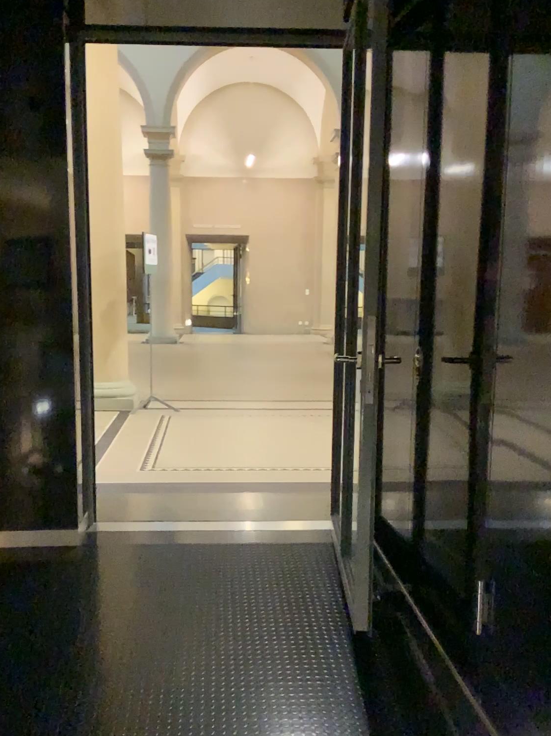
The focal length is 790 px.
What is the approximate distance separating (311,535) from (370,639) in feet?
4.03

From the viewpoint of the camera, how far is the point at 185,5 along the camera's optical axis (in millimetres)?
4197

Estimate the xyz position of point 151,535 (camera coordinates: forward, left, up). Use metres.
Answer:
(4.21, 0.67, -0.91)

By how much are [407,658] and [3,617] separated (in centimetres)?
160

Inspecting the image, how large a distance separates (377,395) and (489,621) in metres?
0.94

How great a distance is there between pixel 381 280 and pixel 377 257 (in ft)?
0.27

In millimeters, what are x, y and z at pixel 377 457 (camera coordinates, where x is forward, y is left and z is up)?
(2952, -385, -338)

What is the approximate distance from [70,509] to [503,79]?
287cm

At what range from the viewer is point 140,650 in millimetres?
2917

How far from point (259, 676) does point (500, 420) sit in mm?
1277

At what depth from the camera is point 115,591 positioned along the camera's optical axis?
344 centimetres

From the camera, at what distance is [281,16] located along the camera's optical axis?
4.11 m

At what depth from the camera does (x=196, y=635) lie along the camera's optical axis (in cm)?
304

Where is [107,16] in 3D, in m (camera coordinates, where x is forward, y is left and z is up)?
(4.20, 0.89, 1.85)

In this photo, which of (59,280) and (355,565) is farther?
(59,280)

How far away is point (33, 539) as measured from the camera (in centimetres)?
391

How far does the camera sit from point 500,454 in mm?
2244

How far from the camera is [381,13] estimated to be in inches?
107

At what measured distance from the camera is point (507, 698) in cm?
208
